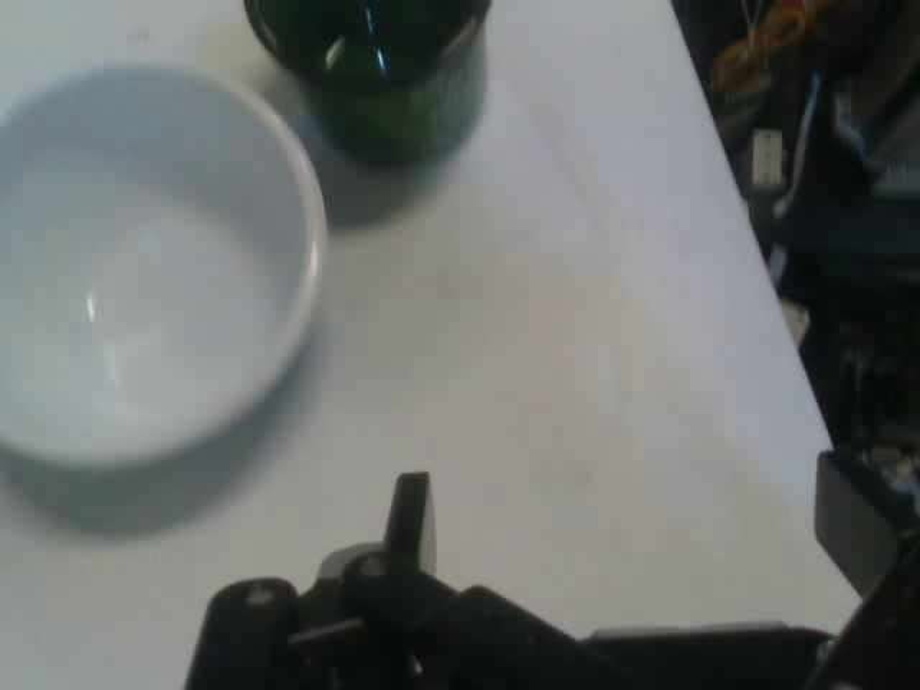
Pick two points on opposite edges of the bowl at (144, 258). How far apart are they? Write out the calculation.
Real span ≈ 14.2 cm
Edges: (163, 69), (163, 456)
Span in pixels = 456 − 69 = 387 px
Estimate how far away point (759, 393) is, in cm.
34.1
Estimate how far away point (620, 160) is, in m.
0.374
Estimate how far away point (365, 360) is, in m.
0.355
